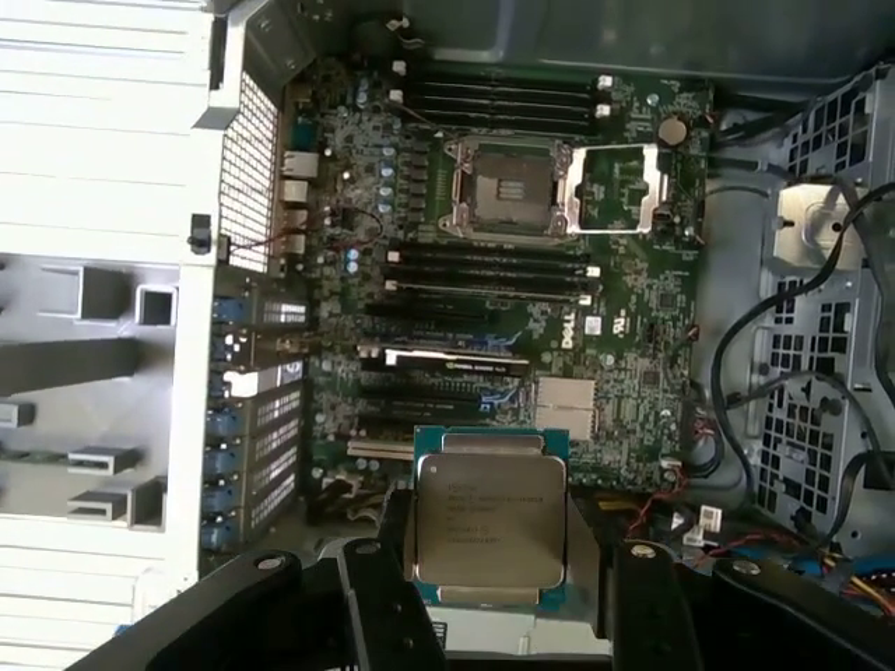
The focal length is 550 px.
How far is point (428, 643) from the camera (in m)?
0.079
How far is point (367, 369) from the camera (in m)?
0.409
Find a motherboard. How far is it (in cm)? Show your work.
Location: (492, 234)
Edges: (287, 272), (695, 282)
Span in the image = √((695 − 287)² + (282 − 272)²) = 408 px
Actual span ≈ 30.1 cm
Distance = focal length × actual span ÷ span in the image = 550 × 30.1 ÷ 408 = 40.6 cm
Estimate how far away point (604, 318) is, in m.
0.410
